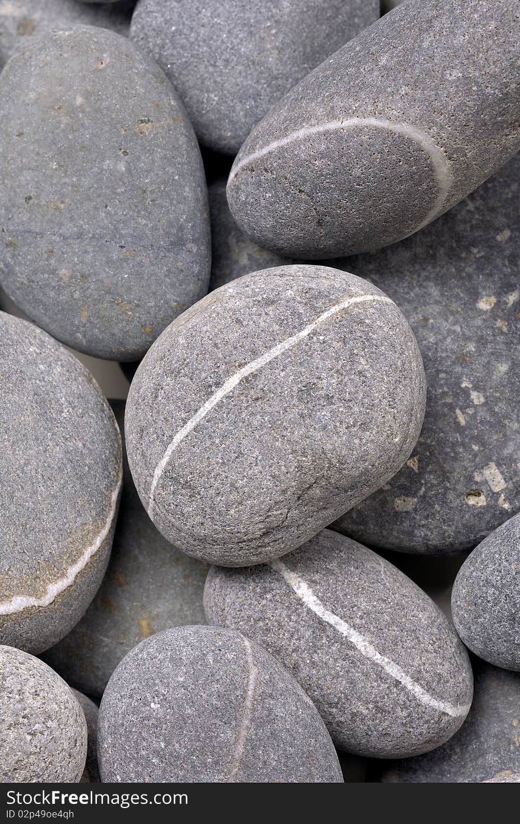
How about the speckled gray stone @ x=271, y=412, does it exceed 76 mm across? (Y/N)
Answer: N
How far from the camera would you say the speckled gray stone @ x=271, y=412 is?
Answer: around 208 mm
